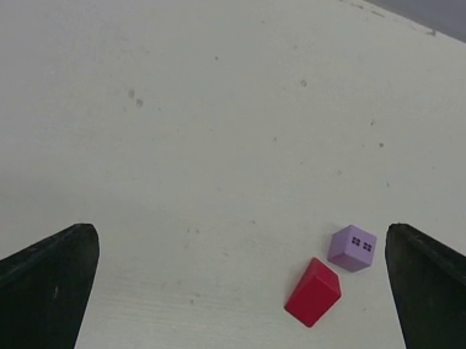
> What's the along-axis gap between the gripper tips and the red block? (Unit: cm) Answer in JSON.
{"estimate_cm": 12}
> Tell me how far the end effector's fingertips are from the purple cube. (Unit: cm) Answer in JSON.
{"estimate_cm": 29}
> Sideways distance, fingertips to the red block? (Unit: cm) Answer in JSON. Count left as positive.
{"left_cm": -5}
